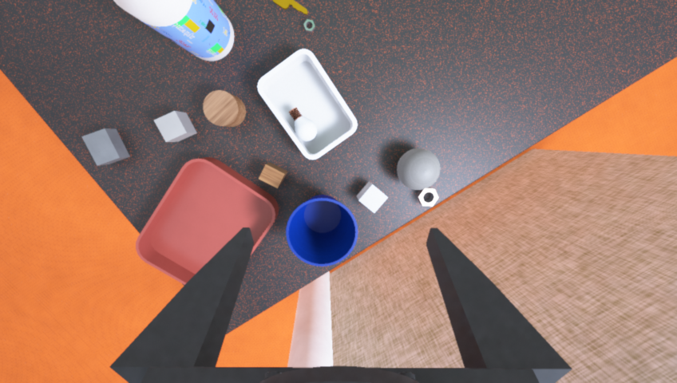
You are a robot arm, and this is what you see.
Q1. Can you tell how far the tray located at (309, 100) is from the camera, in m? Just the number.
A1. 0.375

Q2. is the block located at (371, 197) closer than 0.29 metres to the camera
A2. no

